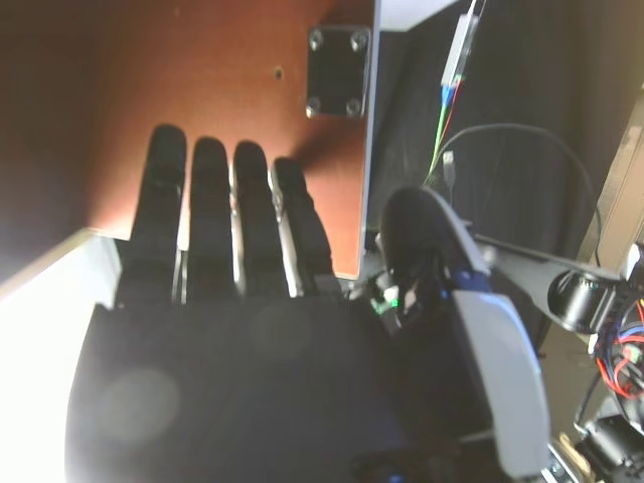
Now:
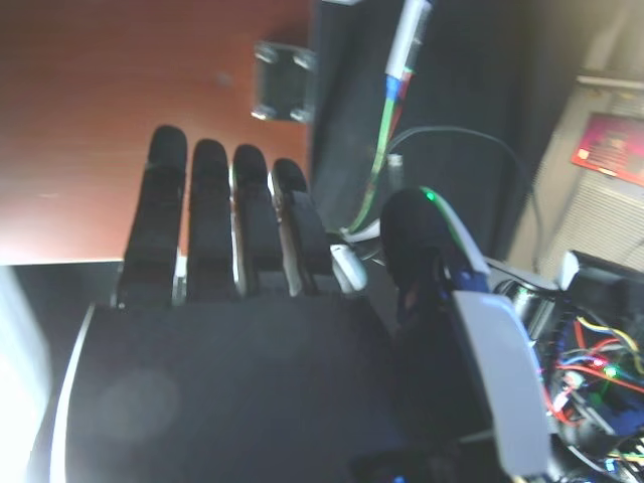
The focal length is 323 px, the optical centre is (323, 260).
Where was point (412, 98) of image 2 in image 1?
[467, 110]
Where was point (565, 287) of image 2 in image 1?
[627, 276]
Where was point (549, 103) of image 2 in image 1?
[616, 108]
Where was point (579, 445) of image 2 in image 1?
[639, 418]
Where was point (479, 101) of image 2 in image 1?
[537, 110]
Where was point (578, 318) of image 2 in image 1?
[640, 300]
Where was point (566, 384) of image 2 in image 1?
[623, 358]
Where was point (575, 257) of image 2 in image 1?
[638, 249]
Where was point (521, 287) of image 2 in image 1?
[582, 278]
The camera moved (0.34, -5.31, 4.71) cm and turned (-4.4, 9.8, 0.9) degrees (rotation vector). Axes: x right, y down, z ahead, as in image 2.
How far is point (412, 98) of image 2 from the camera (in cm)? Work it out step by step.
Match in image 1: (467, 110)
Lens distortion: small
With the camera's turn undone = (467, 110) rotated by (4.4, -9.8, -0.9) degrees = (407, 87)
Parallax in y = 87 - 98 = -11 px
Pixels from centre = 87 - 260 = -173 px
Depth = (focal length × move down - pixels from centre × move ahead) / parallax = (323 × (-5.31) - (-173) × 4.71) / (-11) = (-1715.13 - (-814.83)) / (-11) = -900.3 / (-11) = 81.8 cm
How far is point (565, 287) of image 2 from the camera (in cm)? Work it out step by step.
Match in image 1: (627, 276)
Lens distortion: too large to triangulate
Estimated depth ≈ 41.7 cm
